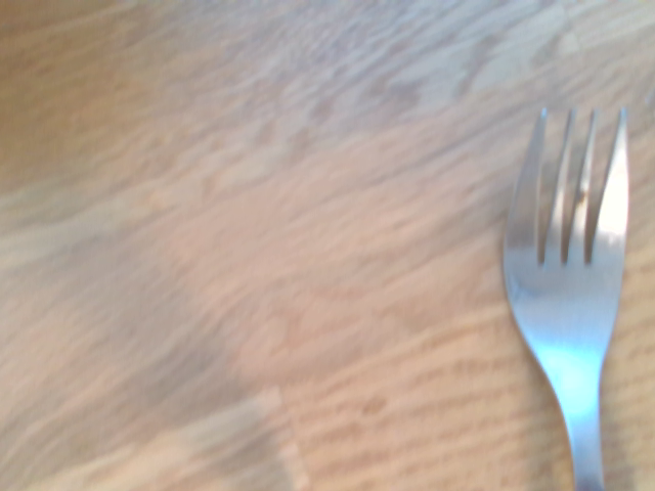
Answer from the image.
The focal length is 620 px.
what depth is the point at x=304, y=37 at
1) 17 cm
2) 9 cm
1)
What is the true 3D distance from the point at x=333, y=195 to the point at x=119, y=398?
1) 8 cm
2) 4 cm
1)
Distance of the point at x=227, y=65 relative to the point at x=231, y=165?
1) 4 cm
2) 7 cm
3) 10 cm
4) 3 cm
4)
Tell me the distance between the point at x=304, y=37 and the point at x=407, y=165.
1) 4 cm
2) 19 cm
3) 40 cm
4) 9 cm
1)
